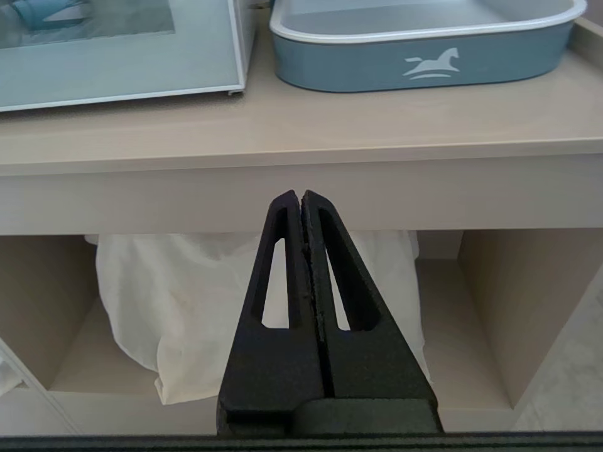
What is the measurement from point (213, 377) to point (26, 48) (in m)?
0.556

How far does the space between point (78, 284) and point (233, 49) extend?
2.092 ft

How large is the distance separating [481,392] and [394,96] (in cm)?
53.8

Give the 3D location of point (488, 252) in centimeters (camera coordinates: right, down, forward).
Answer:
(33.8, 4.7, 77.5)

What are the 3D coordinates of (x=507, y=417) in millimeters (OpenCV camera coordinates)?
(343, 320, 709)

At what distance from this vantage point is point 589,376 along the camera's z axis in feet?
3.745

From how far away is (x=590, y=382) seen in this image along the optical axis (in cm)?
113.2

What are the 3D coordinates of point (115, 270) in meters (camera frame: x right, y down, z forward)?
(-0.295, 0.070, 0.620)

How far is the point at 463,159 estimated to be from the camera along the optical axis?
1.232ft

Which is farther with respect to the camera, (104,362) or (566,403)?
(566,403)

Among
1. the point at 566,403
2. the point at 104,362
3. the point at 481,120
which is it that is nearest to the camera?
the point at 481,120

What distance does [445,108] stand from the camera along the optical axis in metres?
0.418

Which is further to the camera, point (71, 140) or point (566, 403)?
point (566, 403)

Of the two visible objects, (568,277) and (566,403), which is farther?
(566,403)

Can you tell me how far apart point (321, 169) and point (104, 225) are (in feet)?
0.821

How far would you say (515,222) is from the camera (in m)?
0.434

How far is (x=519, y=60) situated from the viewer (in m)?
0.444

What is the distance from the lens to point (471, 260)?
85.0cm

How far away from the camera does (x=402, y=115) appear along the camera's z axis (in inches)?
16.14

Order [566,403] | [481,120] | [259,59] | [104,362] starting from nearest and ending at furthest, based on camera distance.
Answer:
[481,120] → [259,59] → [104,362] → [566,403]

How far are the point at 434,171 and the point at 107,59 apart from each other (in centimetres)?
35.3

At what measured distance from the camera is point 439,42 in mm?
423

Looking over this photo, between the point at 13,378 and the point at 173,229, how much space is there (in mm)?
556
